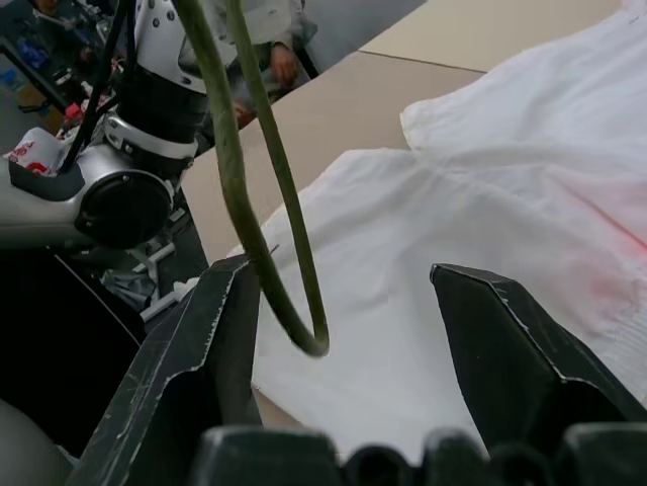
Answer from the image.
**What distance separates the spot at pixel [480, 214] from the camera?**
31.3 centimetres

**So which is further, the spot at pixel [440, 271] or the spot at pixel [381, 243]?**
The spot at pixel [381, 243]

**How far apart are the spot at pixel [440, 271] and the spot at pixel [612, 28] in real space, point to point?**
46.0 centimetres

